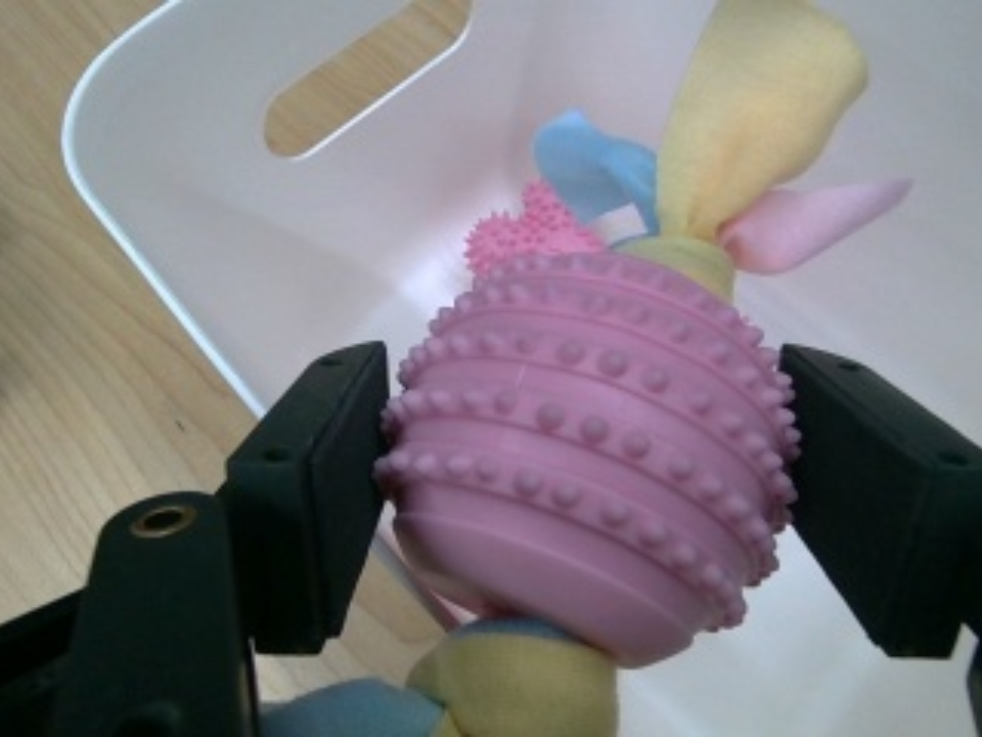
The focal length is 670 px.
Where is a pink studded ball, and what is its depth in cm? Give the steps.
Pixel: (587, 422)
Endpoints: (533, 615), (661, 267)
Apparent span = √((661 - 533)² + (615 - 267)²) = 371 px
True span ≈ 4.3 cm
Depth = focal length · true span / apparent span = 670 · 4.3 / 371 = 7.8 cm
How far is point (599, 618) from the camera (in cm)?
7.3
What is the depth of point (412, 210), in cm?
26.7
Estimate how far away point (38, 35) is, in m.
0.35
